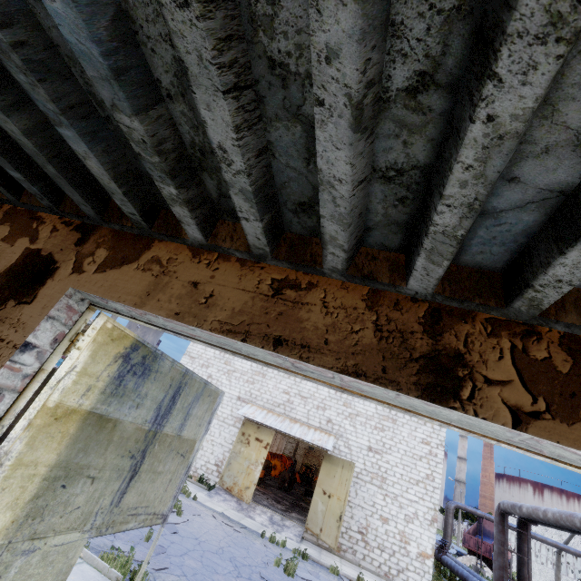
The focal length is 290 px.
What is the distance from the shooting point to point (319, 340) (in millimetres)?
1747

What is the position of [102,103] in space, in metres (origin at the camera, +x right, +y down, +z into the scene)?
(-1.05, -1.04, 1.61)

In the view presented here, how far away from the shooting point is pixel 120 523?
3129 mm

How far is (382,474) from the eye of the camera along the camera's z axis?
663 inches

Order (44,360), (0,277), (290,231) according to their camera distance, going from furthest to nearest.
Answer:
(0,277), (44,360), (290,231)

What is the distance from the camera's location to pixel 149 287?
2.13 meters

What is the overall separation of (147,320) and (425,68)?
2.23 meters

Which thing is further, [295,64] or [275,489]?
[275,489]

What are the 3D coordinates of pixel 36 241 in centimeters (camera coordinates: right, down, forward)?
(-223, -43, 256)

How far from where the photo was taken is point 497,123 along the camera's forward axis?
91cm

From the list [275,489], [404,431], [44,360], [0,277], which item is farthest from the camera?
[275,489]

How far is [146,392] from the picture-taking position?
10.3 feet

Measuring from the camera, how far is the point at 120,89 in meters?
1.29

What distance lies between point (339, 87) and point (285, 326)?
1.26 meters

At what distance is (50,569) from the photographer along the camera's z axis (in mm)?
2490

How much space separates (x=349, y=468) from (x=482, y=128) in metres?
18.0

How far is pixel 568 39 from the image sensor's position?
2.33ft

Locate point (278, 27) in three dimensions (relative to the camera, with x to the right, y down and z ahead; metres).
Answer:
(-0.04, -0.94, 1.04)

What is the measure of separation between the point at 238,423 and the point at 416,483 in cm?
1116

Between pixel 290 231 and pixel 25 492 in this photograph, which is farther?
pixel 25 492

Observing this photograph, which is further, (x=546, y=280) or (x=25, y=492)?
(x=25, y=492)

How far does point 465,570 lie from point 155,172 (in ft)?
87.1

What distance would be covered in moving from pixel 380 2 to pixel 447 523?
42.5 metres
